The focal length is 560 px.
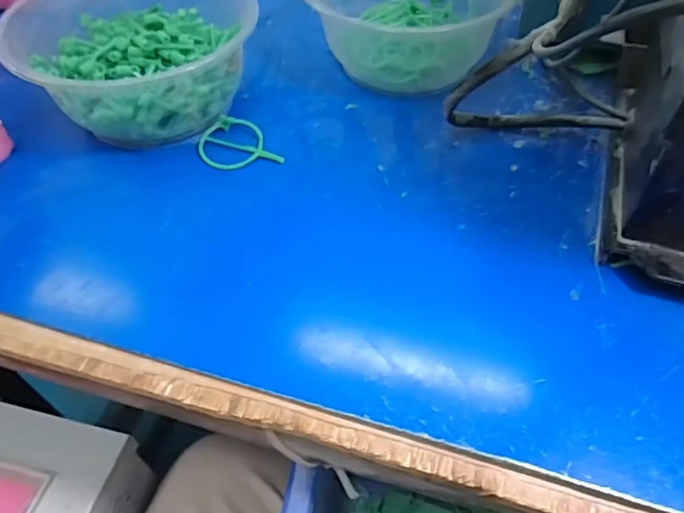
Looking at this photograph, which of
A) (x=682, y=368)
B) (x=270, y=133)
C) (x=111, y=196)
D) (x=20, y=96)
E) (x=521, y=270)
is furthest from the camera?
(x=20, y=96)

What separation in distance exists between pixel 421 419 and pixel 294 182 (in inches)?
5.84

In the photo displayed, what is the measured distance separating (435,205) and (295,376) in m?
0.12

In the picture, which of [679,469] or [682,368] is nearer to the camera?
[679,469]

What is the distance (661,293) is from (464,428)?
119 millimetres

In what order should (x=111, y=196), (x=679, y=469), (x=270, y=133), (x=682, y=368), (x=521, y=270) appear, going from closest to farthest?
1. (x=679, y=469)
2. (x=682, y=368)
3. (x=521, y=270)
4. (x=111, y=196)
5. (x=270, y=133)

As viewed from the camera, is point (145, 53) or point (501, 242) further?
point (145, 53)

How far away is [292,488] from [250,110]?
219mm

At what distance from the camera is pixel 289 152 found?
0.33 metres

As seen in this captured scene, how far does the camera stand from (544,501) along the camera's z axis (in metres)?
0.21

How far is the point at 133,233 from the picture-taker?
0.29 metres

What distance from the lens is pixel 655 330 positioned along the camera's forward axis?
24.4 cm

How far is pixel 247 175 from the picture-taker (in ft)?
1.04

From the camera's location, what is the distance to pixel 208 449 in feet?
1.44

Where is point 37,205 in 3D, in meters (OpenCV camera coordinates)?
(-0.159, -0.027, 0.306)

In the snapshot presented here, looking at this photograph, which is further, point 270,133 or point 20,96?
point 20,96

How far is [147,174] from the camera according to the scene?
0.32m

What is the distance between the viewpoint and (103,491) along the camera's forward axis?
1.232 ft

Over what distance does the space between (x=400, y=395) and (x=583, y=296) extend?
0.10m

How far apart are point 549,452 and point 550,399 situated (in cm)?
2.2

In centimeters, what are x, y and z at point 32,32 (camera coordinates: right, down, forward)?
(-17.5, -12.7, 32.4)

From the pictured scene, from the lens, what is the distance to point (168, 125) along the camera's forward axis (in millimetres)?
329

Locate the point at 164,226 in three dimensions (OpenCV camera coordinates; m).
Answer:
(-0.091, -0.016, 0.294)
